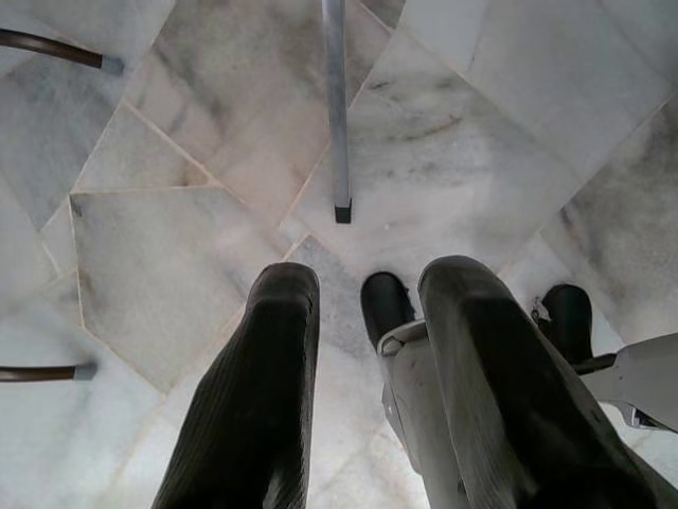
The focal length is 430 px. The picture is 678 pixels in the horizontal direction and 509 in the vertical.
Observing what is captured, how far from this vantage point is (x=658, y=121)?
61.1 cm

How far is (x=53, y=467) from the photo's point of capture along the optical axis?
0.68 metres

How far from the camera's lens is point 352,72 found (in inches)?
24.88

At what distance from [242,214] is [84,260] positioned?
0.27m

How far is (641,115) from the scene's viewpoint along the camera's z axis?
2.010 feet

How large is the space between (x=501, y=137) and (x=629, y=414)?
0.39 metres

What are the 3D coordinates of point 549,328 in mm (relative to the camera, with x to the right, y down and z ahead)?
(297, 110, 613)

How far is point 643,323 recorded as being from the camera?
2.026ft

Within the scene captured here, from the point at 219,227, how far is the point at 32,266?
315 mm

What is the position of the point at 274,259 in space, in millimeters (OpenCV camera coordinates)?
(-104, 10, 643)

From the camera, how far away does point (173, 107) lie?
0.65 metres

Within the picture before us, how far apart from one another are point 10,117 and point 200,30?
13.18 inches

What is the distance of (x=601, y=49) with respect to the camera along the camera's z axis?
614 mm

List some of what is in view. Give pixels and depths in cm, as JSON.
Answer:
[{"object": "marble floor", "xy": [159, 243], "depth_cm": 65.6}]

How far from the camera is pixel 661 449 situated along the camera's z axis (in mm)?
623
